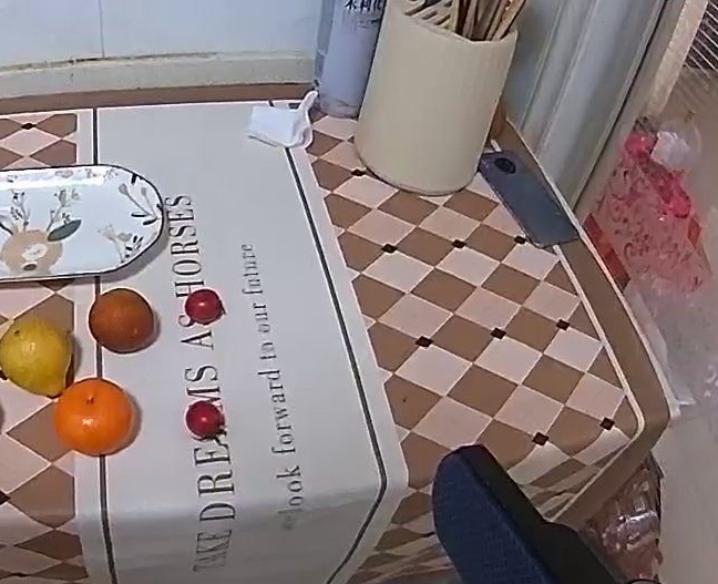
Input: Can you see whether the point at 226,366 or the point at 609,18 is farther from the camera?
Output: The point at 609,18.
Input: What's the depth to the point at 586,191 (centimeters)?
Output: 95.1 centimeters.
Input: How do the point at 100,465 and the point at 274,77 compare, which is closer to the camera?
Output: The point at 100,465.
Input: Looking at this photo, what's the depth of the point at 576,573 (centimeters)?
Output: 8.6 centimeters.
